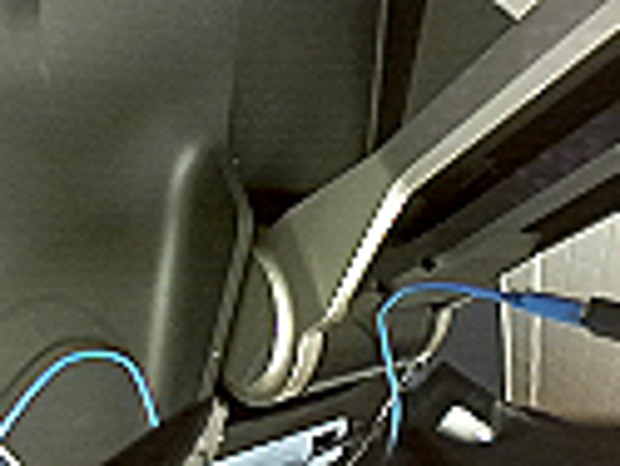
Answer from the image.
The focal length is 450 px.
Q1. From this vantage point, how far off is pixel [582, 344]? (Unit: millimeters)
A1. 1458

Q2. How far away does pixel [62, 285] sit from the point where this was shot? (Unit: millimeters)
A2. 251

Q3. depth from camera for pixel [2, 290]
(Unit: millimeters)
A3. 230

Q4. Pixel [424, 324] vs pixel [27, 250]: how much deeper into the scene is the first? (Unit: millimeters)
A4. 122

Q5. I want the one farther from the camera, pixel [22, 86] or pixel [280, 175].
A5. pixel [280, 175]

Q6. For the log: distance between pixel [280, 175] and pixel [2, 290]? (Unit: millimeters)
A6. 223

